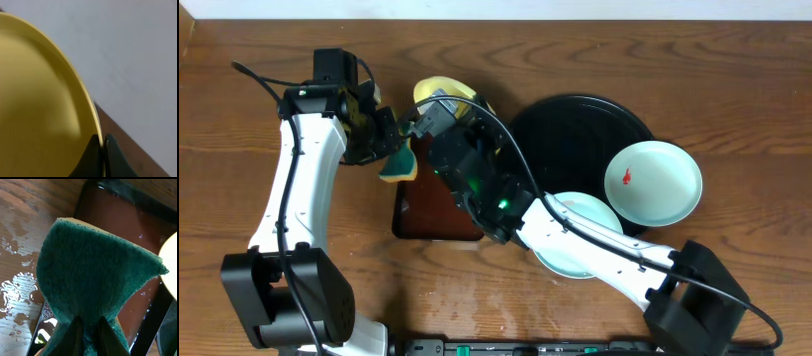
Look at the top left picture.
For the fingers to line up with the pale yellow plate at pixel [4, 103], the hand should shift 74 mm to the left.
The gripper's vertical error to the pale yellow plate at pixel [4, 103], expressed in its own frame, is 6 mm up.
Along the gripper's pointing direction, the pale yellow plate at pixel [4, 103] lies ahead of the fingertips by 38 mm.
